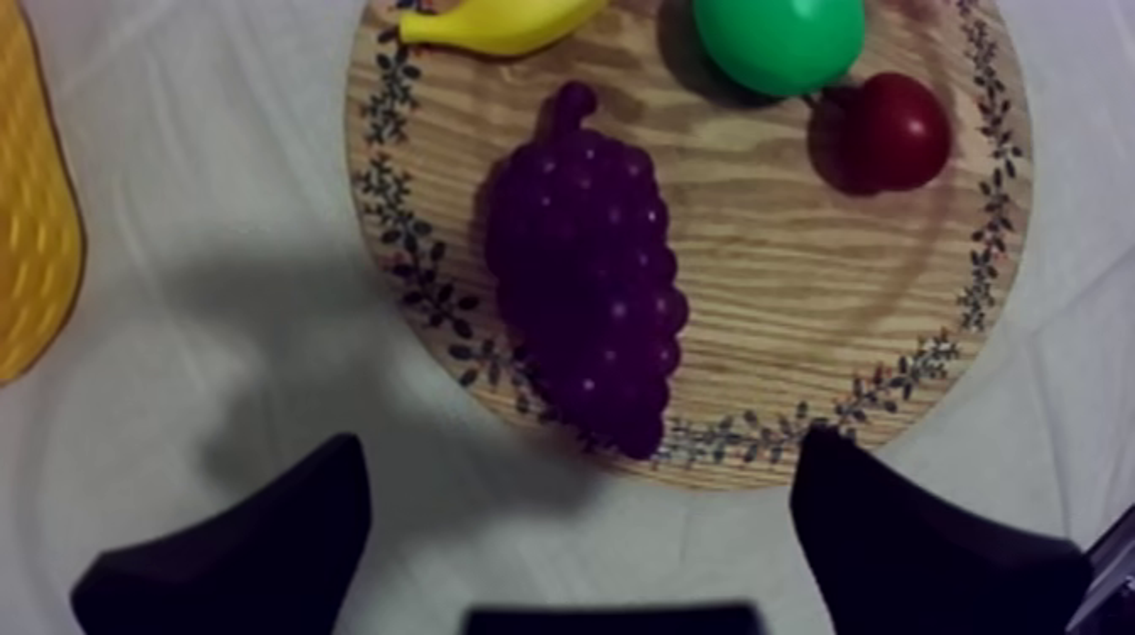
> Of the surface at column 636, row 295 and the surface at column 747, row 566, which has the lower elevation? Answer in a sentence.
It's the surface at column 747, row 566.
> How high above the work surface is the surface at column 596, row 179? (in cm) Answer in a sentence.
It's 5.0 centimetres up.
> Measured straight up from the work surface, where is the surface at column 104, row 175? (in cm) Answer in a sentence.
It's 0.0 centimetres up.
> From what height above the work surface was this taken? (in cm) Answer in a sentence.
The camera is at 26.7 centimetres.
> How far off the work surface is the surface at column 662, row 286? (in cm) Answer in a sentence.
Its height is 4.8 centimetres.
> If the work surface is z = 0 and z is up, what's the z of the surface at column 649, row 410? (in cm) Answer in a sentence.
Its height is 4.6 centimetres.
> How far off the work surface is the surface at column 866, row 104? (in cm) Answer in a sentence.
Its height is 3.5 centimetres.
